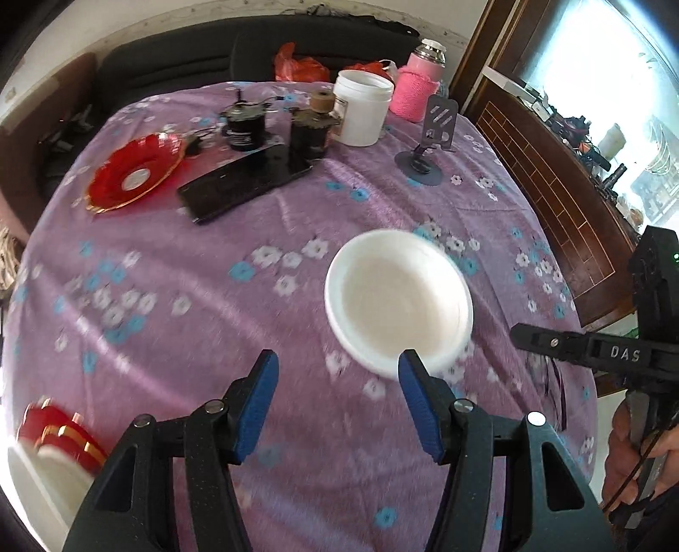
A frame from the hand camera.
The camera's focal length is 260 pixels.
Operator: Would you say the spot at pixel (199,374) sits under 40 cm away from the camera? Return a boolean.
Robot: True
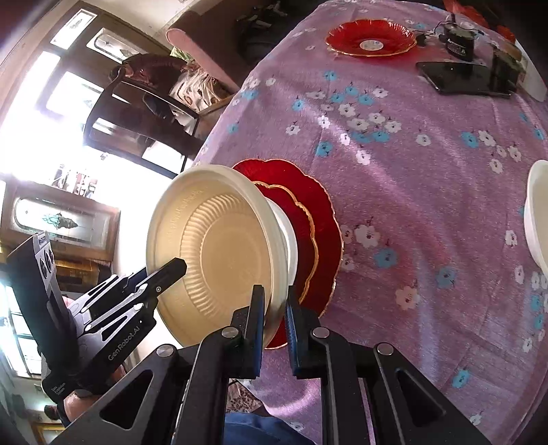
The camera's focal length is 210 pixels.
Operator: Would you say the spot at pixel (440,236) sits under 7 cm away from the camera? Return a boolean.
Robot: False
